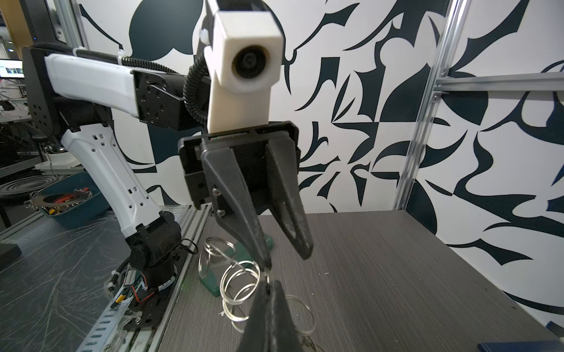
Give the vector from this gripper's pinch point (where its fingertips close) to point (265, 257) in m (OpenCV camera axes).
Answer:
(-0.001, -0.009, 0.016)

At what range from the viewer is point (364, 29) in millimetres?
566

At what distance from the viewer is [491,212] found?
1.595 ft

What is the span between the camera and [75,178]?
2.462 ft

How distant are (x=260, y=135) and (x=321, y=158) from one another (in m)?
0.582

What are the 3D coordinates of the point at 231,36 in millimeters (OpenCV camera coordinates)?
(-18, -64, 95)

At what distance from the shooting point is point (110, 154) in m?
0.352

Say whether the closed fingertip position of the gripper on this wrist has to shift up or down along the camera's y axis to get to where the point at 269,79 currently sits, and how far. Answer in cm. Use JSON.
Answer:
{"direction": "up", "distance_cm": 10.8}

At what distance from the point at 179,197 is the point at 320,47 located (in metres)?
0.659

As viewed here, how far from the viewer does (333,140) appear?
2.257ft

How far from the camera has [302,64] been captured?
0.595 meters

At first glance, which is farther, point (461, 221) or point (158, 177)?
point (158, 177)

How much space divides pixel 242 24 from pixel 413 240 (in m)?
0.694

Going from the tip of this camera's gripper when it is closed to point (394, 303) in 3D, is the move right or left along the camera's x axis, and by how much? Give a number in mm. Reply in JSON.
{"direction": "right", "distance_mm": 262}

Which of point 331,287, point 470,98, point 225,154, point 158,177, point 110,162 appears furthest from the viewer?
point 158,177

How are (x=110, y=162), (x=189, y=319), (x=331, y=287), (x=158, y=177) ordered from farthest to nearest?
(x=158, y=177), (x=331, y=287), (x=189, y=319), (x=110, y=162)

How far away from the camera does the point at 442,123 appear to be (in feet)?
1.998

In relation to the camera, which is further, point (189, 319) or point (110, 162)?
point (189, 319)

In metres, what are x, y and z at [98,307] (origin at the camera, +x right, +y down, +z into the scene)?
(-0.338, 0.241, 0.390)

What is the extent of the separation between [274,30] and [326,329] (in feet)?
1.426

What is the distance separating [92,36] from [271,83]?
2.385ft

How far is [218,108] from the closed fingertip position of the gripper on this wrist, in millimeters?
116

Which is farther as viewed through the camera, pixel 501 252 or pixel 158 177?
pixel 158 177

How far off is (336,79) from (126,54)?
623 mm

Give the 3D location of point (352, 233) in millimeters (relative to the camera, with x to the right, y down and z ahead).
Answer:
(255, 158, 606)

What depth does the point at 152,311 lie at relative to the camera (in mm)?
377

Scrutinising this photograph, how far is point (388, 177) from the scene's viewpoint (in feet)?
2.449
